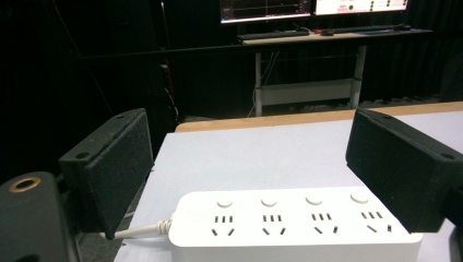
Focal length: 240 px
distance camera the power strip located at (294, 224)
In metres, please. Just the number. 0.20
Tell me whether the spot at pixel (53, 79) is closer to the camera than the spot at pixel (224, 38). yes
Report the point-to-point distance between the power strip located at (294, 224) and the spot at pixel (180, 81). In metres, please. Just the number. 2.00
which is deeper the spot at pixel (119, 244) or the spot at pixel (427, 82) spot at pixel (427, 82)
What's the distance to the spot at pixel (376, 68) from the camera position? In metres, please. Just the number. 2.13
